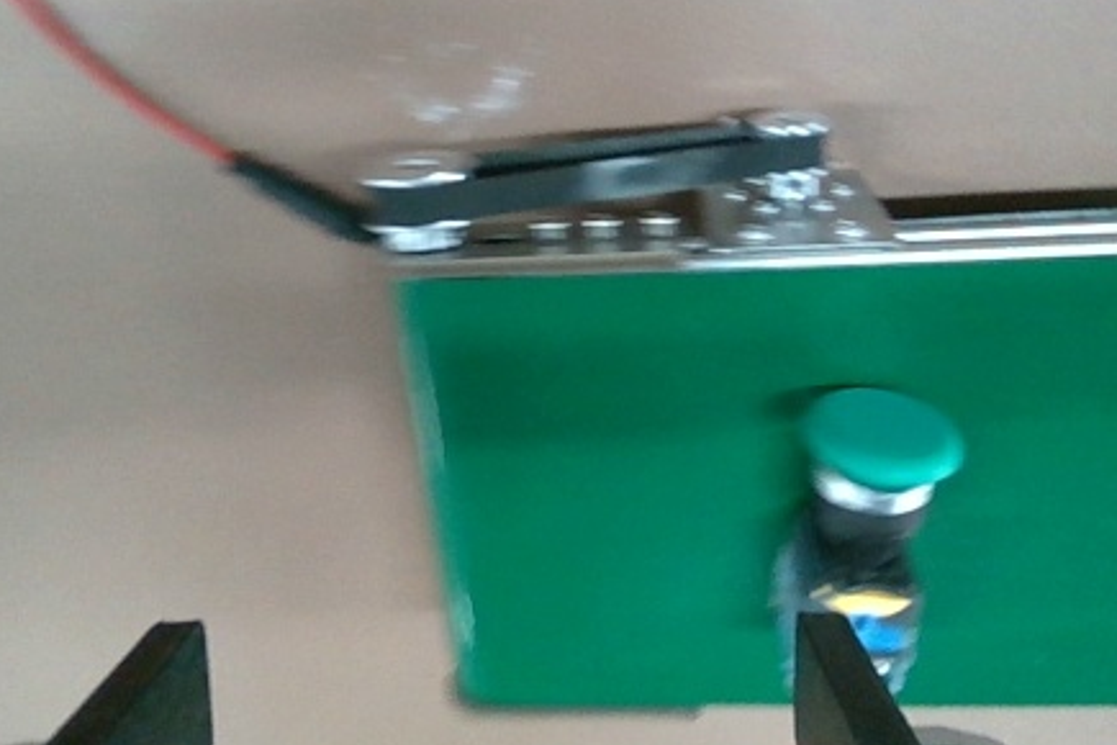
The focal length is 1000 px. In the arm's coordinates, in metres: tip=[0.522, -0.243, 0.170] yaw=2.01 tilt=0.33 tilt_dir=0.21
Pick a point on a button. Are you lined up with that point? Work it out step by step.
Button: pixel (876, 484)
Spot straight below the gripper: (561, 334)
Error right in the image ≈ 0.081 m
Error up in the image ≈ -0.032 m
Image right, in the arm's axes = (cos(yaw), sin(yaw)) = (cos(2.01), sin(2.01)) = (-0.425, 0.905)
Image up, in the arm's axes = (-sin(yaw), cos(yaw)) = (-0.905, -0.425)
Move = error right * image right + error up * image up = 0.081 * (-0.425, 0.905) + (-0.032) * (-0.905, -0.425) = (-0.005, 0.087) m
Goal = tip + move = (0.522, -0.243) + (-0.005, 0.087) = (0.517, -0.156) m
Distance to move = sqrt((-0.005)^2 + 0.087^2) = 0.087 m
Lined up (within 0.02 m)? 0.087 >= 0.02, so no
